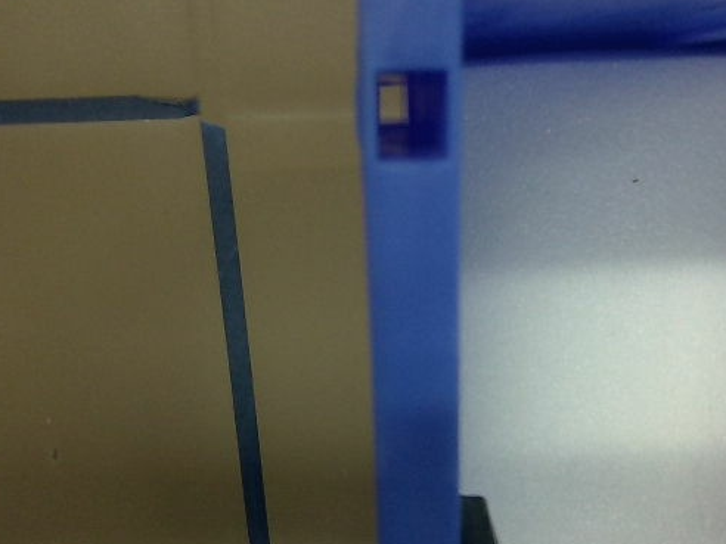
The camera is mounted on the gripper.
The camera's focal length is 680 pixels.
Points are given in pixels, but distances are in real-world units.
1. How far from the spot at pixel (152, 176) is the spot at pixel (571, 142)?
About 176 millimeters
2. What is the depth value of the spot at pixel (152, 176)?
About 296 millimeters
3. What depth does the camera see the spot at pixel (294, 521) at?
About 330 millimeters
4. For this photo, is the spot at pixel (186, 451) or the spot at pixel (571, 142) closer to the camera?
The spot at pixel (571, 142)
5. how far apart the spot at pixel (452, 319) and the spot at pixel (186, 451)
About 269 millimeters
